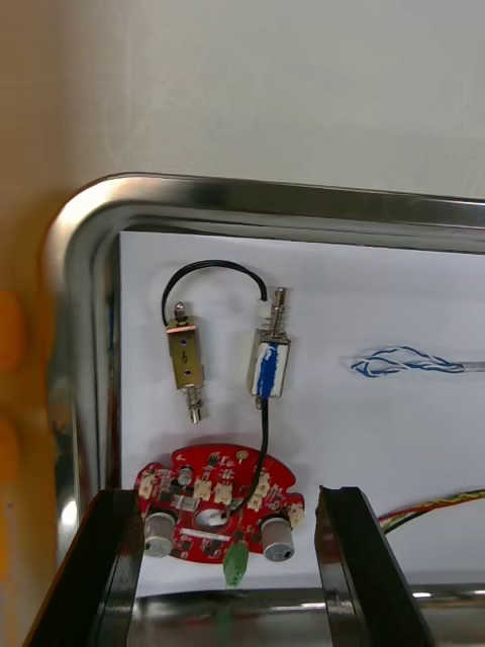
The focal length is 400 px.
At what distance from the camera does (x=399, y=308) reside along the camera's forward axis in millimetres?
200

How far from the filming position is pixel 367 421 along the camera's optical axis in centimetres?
21.5

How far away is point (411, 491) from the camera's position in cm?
23.1

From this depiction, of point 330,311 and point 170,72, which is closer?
point 170,72

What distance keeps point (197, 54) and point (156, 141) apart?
3.9 cm

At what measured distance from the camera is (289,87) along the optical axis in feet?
0.555

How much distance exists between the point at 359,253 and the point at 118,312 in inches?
4.60

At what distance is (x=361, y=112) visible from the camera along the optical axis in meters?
0.175

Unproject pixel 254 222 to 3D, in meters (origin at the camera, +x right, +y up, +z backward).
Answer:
(0.009, 0.039, -0.169)

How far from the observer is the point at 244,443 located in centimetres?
21.0

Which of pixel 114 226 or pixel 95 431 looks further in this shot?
pixel 95 431

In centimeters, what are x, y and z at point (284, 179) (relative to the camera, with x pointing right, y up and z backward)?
(2.3, 6.0, -17.8)

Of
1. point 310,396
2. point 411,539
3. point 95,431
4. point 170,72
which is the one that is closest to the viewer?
point 170,72

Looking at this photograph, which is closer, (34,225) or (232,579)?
(34,225)

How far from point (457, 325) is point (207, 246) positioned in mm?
136

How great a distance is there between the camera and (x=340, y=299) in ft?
0.639

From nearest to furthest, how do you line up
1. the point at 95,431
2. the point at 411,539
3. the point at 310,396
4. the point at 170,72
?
1. the point at 170,72
2. the point at 95,431
3. the point at 310,396
4. the point at 411,539

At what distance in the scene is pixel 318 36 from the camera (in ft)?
0.542

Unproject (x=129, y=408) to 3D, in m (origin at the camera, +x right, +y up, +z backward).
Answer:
(-0.051, -0.047, -0.197)

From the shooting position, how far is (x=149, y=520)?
20.3 cm

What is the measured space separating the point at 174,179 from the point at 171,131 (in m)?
0.036

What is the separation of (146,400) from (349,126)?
15.9cm

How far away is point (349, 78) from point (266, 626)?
0.957 feet
